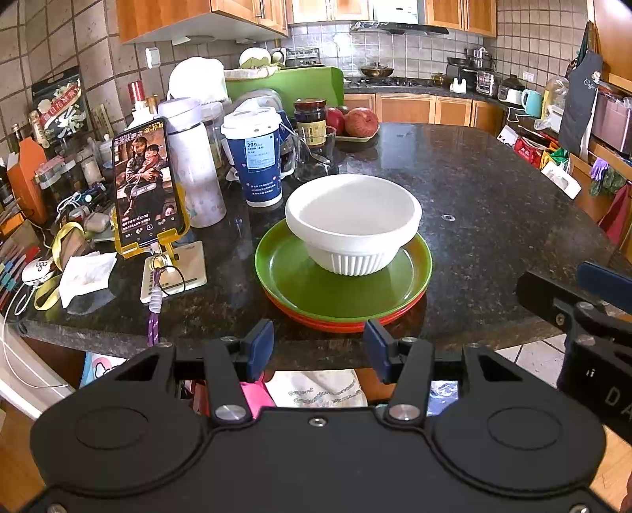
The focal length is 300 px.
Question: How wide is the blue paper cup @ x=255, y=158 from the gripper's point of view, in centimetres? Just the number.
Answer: 7.2

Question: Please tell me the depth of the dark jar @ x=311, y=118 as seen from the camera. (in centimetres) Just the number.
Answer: 52.5

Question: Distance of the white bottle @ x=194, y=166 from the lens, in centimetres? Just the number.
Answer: 36.7

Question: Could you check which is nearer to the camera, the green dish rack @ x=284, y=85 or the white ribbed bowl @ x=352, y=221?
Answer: white ribbed bowl

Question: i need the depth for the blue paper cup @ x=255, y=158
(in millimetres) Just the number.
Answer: 399

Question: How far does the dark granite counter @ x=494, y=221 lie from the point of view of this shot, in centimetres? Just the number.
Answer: 39.2

